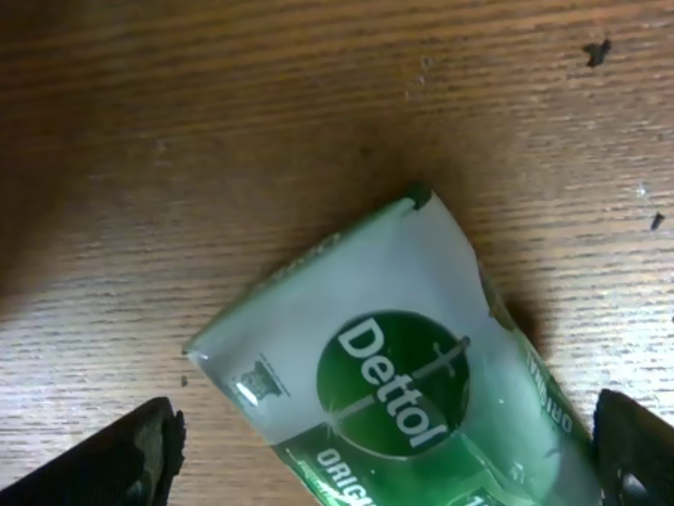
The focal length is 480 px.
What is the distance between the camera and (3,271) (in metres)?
0.124

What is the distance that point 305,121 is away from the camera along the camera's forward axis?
10.3 centimetres

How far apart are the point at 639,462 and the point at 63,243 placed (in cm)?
12.8

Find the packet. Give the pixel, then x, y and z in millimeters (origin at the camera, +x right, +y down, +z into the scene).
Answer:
(402, 384), at (11, 22, 81)

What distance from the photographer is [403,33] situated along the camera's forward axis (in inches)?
3.72

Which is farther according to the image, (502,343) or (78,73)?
(78,73)

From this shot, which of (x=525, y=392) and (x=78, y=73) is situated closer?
(x=525, y=392)

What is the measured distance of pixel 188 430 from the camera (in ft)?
0.428

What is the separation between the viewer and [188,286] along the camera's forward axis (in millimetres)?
118

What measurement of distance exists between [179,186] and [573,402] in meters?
0.105

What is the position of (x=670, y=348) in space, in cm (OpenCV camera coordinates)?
(7.6, 2.2, 10.5)

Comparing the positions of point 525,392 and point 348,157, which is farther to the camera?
point 348,157

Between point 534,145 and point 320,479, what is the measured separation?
0.256 feet

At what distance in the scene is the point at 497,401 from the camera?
0.082 m

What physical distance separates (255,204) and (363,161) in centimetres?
2.6

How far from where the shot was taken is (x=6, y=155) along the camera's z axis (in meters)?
0.115

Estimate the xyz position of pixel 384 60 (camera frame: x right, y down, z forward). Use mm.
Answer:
(10, -39, 96)

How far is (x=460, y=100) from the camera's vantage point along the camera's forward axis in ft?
0.317
